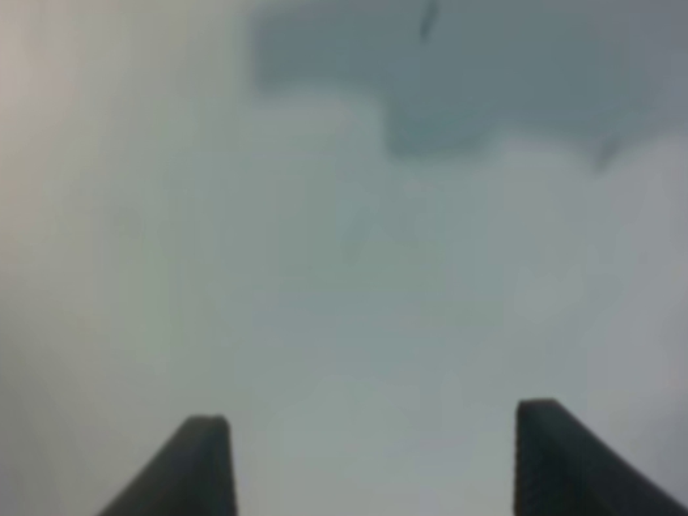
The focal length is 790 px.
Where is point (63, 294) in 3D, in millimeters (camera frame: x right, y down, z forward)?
(-91, 12, 260)

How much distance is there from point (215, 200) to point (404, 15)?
8.0 centimetres

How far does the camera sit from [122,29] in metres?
0.228

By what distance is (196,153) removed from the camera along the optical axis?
242 mm

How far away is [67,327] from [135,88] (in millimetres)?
84

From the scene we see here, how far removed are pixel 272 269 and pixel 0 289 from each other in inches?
3.45

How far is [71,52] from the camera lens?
0.753 ft

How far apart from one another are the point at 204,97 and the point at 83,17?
4.0cm

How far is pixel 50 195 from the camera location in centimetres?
24.7

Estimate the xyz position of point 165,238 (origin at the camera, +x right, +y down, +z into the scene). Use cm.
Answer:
(-5.7, -0.6, 25.3)

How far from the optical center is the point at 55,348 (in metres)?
0.268

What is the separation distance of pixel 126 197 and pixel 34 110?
0.036 m

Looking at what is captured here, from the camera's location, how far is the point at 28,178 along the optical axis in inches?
9.64

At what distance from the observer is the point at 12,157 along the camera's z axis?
24.2cm

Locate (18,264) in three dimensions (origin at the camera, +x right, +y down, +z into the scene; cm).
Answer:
(-10.4, 0.2, 25.5)

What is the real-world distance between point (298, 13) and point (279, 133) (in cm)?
3.5

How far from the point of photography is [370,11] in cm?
22.4

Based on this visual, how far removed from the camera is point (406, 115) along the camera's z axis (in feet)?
0.778
